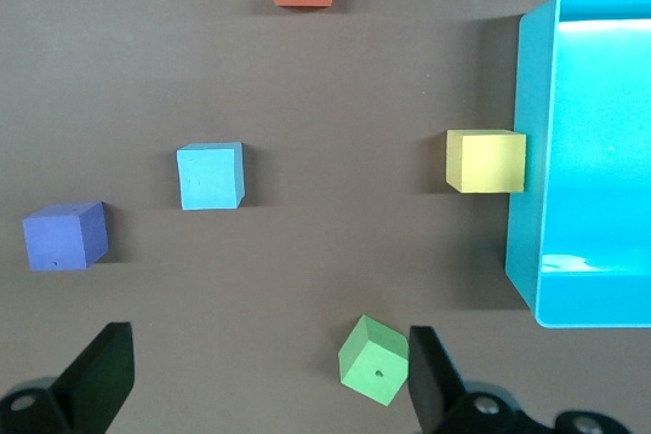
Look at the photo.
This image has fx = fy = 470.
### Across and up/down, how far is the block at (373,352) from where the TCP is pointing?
That's 8.8 centimeters right and 18.2 centimeters down.

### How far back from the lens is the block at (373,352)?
Looks like 50.8 centimeters.

